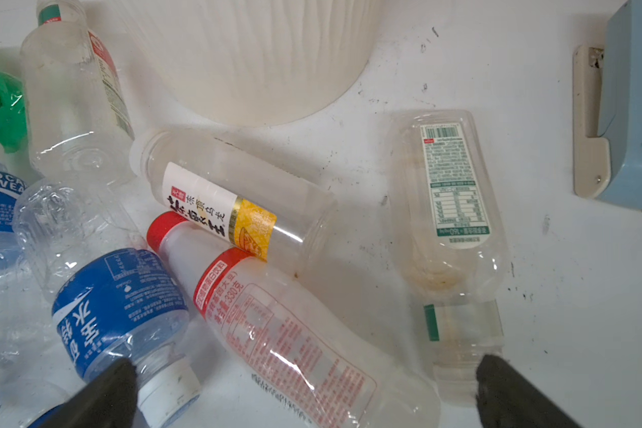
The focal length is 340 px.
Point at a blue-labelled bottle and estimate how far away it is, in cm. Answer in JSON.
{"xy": [111, 289], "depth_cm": 18.9}
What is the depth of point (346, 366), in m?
0.168
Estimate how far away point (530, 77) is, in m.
0.308
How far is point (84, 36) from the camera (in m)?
0.282
